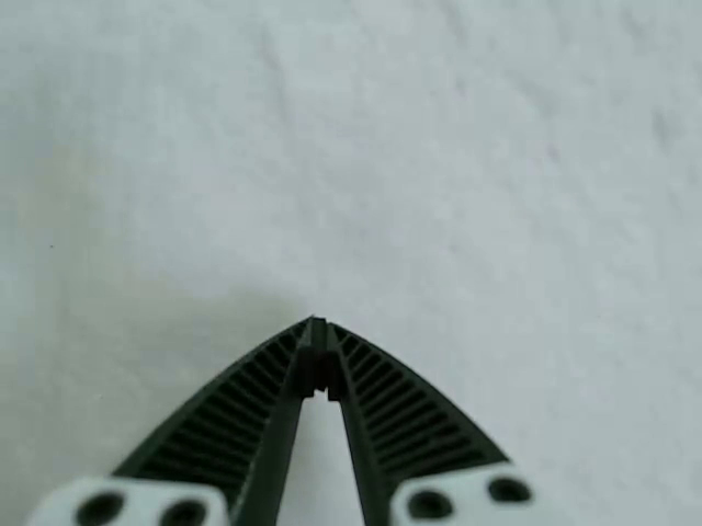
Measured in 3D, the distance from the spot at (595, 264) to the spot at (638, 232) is 0.6 inches.
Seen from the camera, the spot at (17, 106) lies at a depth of 6.3 inches.
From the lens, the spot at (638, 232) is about 5.7 inches away.
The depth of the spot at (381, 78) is 6.1 inches.
